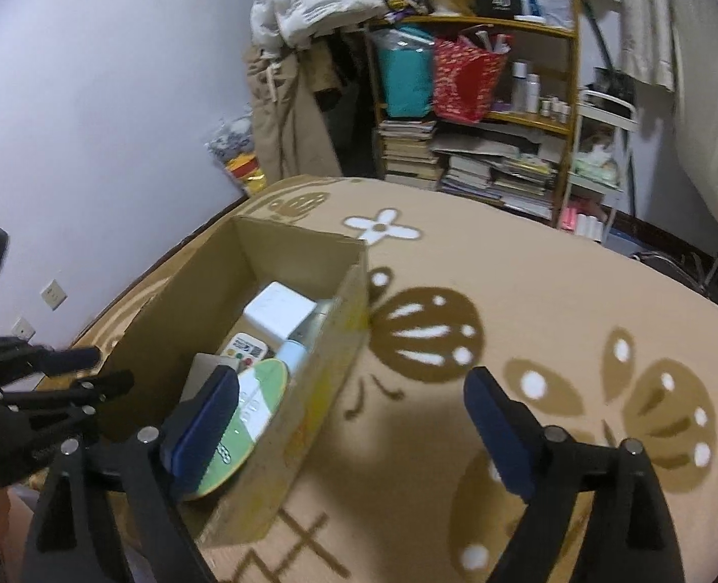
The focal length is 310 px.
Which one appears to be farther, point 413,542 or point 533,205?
point 533,205

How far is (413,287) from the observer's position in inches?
13.18

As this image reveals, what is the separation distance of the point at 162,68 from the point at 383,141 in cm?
90.2

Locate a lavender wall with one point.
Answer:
(100, 126)

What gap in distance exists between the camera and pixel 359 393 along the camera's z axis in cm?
26.5

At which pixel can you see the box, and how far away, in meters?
[322,403], 0.229 meters

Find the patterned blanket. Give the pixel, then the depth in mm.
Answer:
[554, 302], 298 mm

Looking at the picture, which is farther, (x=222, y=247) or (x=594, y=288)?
(x=594, y=288)

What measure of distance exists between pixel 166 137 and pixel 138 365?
1.091 metres

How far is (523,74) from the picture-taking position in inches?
27.41

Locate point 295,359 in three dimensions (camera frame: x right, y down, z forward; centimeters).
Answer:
(-5.2, 5.7, 25.3)

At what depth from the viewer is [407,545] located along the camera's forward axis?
171mm

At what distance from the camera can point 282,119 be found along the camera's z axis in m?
0.972

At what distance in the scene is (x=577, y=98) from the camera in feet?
1.942

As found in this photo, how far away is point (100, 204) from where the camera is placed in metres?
0.794

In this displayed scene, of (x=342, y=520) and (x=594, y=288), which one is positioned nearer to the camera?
(x=342, y=520)

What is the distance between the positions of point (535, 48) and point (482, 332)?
1.081 metres

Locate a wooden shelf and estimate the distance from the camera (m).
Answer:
[528,120], 0.754 m

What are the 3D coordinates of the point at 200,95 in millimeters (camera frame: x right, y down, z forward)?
(-616, -769, 929)

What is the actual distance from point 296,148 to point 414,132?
0.444m

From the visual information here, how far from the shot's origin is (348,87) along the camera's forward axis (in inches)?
40.24
